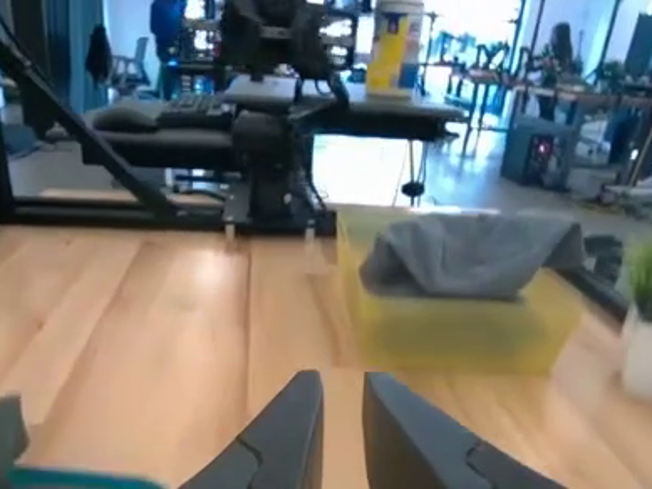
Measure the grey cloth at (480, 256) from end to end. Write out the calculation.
Actual span ≈ 18.3 cm
Edges: (369, 256), (584, 256)
Span in the image = 584 − 369 = 215 px
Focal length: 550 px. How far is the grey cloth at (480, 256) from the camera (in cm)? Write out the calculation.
Distance from the camera = focal length × actual span / span in the image = 550 × 18.3 / 215 = 46.8 cm
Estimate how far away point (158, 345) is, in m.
0.473
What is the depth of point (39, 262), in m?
0.619
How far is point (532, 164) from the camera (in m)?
4.110
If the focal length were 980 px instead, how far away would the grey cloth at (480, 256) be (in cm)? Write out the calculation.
Distance from the camera = focal length × actual span / span in the image = 980 × 18.3 / 215 = 83.4 cm
